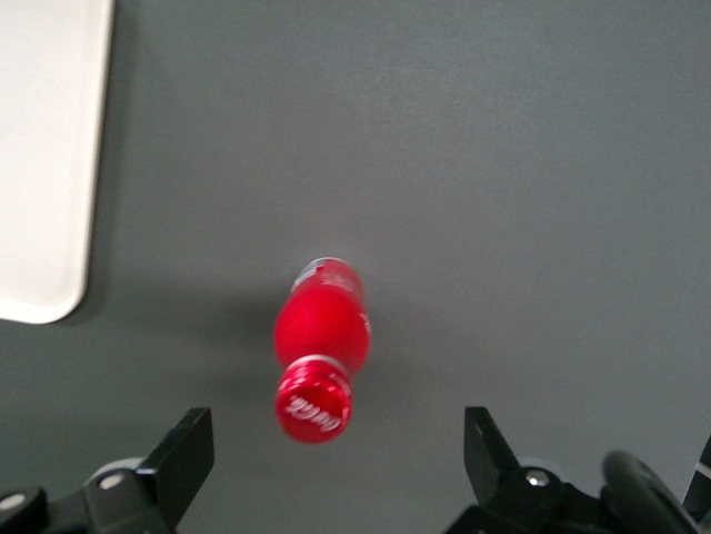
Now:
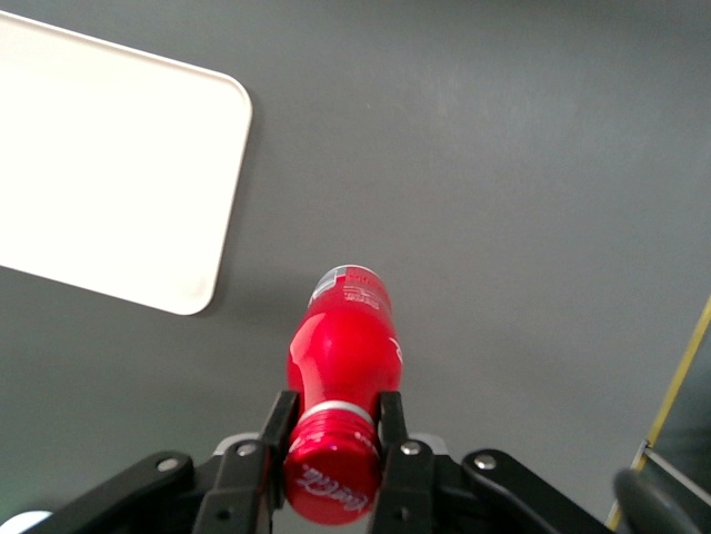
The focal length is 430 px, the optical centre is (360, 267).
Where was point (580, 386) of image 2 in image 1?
[622, 372]
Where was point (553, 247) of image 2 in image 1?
[580, 181]
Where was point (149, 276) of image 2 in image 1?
out of view
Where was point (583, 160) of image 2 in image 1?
[616, 52]
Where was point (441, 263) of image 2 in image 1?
[426, 214]
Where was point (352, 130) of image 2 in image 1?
[280, 19]
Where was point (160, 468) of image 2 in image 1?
on the gripper
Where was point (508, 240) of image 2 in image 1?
[517, 175]
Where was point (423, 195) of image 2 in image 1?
[393, 114]
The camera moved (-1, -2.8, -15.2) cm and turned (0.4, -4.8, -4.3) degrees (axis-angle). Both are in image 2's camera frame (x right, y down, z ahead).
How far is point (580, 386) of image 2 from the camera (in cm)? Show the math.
Same point in image 1: (622, 372)
Lens distortion: small
Corrected for the turn = (622, 372) rotated by (-0.4, 4.8, 4.3) degrees = (665, 403)
Shift in x = 665 - 580 = 85 px
Pixels from centre = 665 - 360 = 305 px
Depth = (focal length * move right - pixels from centre * move ahead) / shift = (430 * (-1) - 305 * (-15.2)) / 85 = (-430 - (-4636)) / 85 = 4206 / 85 = 49.5 cm
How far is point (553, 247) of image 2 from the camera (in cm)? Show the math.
Same point in image 1: (580, 181)
Lens distortion: small
Corrected for the turn = (580, 181) rotated by (-0.4, 4.8, 4.3) degrees = (633, 199)
Shift in x = 633 - 553 = 80 px
Pixels from centre = 633 - 360 = 273 px
Depth = (focal length * move right - pixels from centre * move ahead) / shift = (430 * (-1) - 273 * (-15.2)) / 80 = (-430 - (-4149.6)) / 80 = 3719.6 / 80 = 46.5 cm
